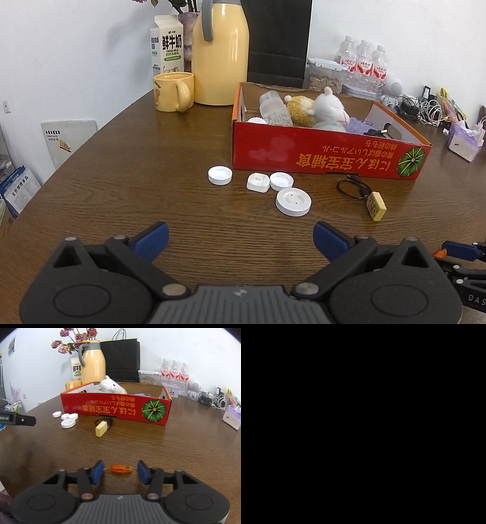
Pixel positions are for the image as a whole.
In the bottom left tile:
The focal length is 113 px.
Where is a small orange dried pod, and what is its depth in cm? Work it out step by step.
Position in the image: (120, 469)
Edges: (106, 467), (132, 470)
Size in pixels = √((132 − 106)² + (470 − 467)²) = 26 px
True size ≈ 4.0 cm
Depth = focal length × true size / size in pixels = 113 × 4.0 / 26 = 17.4 cm
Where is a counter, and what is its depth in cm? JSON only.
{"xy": [181, 445], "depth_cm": 21.1}
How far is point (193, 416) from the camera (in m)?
0.34
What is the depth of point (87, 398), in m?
0.29
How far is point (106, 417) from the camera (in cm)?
30.5
